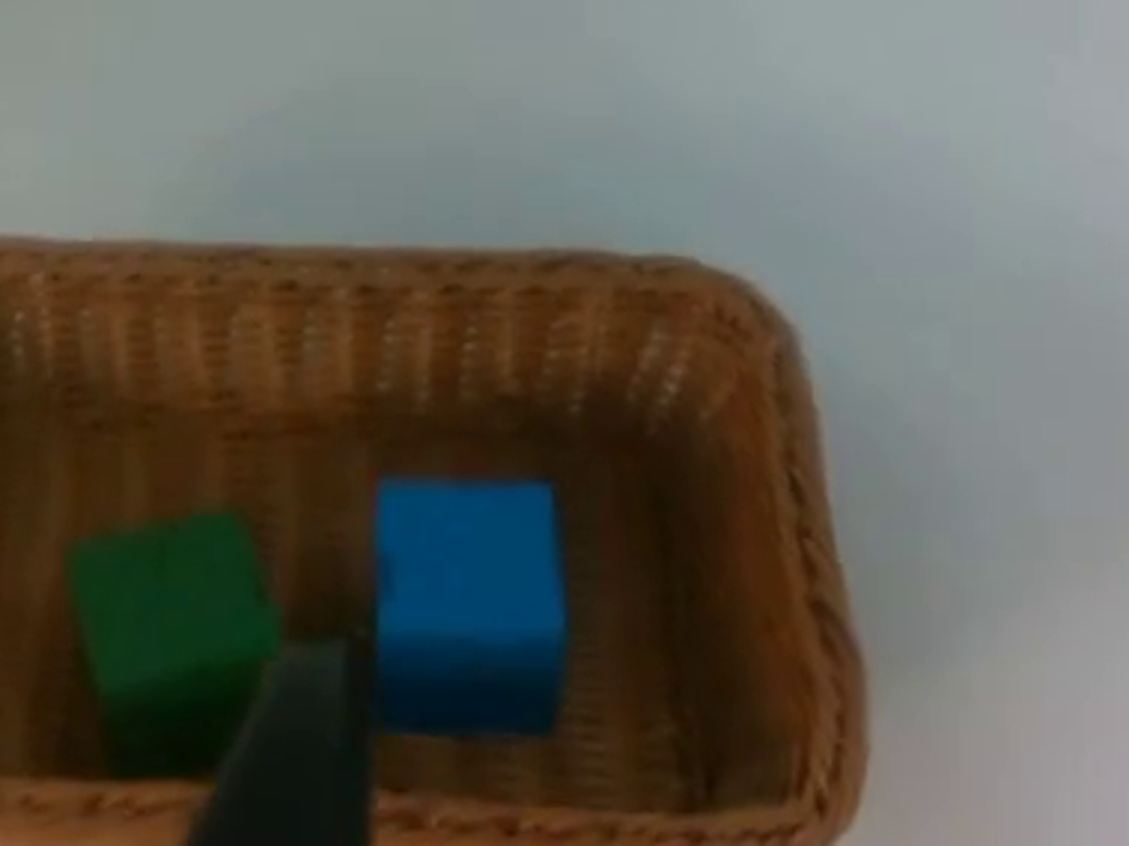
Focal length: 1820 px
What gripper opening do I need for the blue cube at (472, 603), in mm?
About 49 mm.
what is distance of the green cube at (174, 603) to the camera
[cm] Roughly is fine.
About 48 cm.
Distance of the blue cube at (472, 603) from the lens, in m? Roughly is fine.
About 0.48 m.
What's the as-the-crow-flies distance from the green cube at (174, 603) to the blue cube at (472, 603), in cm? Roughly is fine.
About 8 cm.
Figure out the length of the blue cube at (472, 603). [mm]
About 69 mm.
